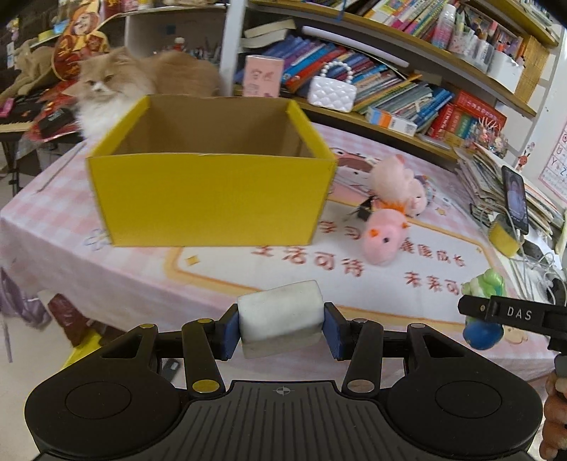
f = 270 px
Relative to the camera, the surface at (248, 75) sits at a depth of 51.0 centimeters.
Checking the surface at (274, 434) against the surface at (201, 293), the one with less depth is the surface at (274, 434).
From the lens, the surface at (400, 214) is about 31.8 centimeters away.
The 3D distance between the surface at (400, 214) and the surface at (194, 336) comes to 30.2 centimeters.
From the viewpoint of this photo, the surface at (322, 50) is 59.1 centimeters away.
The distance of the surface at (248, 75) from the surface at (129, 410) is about 63.0 centimeters.
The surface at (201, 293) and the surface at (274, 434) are 22.0 centimeters apart.
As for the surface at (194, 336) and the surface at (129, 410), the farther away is the surface at (194, 336).
